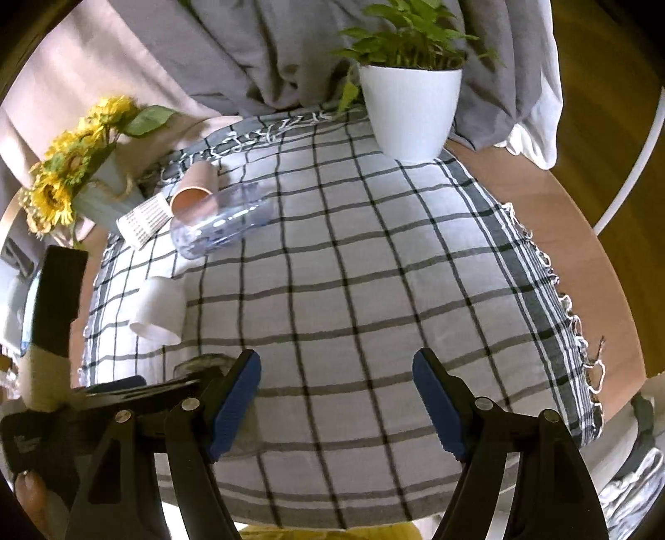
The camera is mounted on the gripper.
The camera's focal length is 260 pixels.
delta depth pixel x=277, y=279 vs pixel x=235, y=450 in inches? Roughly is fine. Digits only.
3
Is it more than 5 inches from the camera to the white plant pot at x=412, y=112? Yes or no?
yes
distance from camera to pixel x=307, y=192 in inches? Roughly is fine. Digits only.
13
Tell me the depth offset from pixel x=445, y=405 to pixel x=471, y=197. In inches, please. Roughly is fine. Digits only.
8
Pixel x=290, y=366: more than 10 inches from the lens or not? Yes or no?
no
